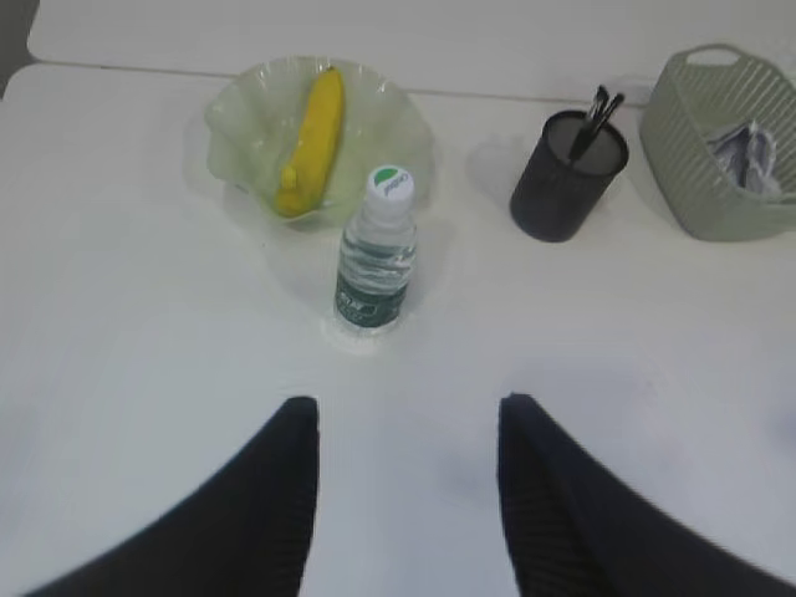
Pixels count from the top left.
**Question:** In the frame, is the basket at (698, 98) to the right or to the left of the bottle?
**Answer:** right

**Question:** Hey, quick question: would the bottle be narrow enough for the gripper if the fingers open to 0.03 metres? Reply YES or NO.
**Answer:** NO

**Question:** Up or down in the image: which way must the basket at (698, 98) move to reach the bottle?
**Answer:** down

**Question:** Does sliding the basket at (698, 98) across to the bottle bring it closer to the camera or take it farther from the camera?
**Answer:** closer

